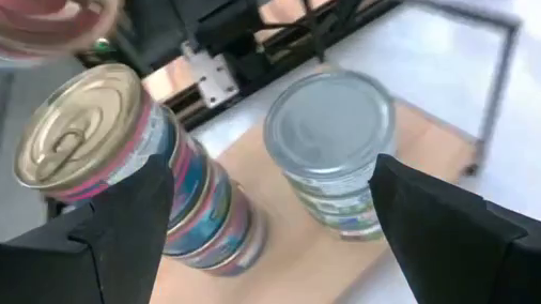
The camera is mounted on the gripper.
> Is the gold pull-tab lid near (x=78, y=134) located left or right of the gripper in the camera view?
left
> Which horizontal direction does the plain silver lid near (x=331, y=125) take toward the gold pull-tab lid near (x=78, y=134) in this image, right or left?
left
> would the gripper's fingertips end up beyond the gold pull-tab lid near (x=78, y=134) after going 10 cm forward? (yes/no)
yes
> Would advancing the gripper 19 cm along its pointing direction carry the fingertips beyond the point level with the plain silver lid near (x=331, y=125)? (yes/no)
yes
